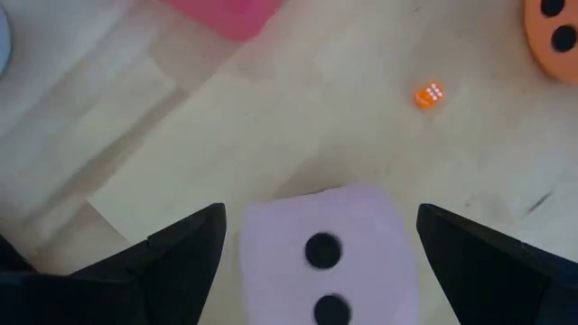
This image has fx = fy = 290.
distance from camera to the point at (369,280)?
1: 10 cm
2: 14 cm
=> 2
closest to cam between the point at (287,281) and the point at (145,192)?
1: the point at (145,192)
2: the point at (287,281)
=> 2
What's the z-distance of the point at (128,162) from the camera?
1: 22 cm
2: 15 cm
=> 1
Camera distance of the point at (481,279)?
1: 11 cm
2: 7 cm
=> 2
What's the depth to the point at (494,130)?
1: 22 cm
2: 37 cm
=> 1
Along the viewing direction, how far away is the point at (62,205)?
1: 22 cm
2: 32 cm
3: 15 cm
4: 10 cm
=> 1
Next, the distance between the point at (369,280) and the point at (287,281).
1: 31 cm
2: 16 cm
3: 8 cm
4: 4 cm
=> 4
